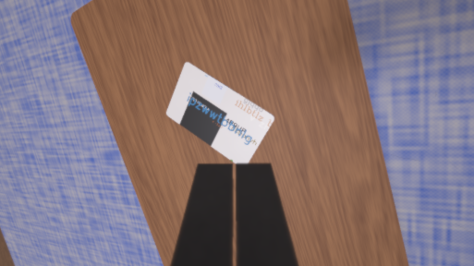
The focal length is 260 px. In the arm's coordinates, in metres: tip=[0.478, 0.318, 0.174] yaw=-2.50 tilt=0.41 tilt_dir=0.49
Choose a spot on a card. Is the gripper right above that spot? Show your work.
Card: pixel (218, 114)
Going straight down, the gripper lands at: (293, 112)
Error right in the picture ≈ -0.060 m
Error up in the picture ≈ -0.009 m
Picture right, in the arm's axes = (cos(yaw), sin(yaw)) = (cos(-2.50), sin(-2.50)) = (-0.801, -0.598)
Picture up, in the arm's axes = (-sin(yaw), cos(yaw)) = (0.598, -0.801)
Move = error right * picture right + error up * picture up = -0.060 * (-0.801, -0.598) + (-0.009) * (0.598, -0.801) = (0.043, 0.043) m
Goal = tip + move = (0.478, 0.318) + (0.043, 0.043) = (0.521, 0.361) m
Length of the move = sqrt(0.043^2 + 0.043^2) = 0.061 m
Lined up (within 0.02 m)? 0.061 >= 0.02, so no
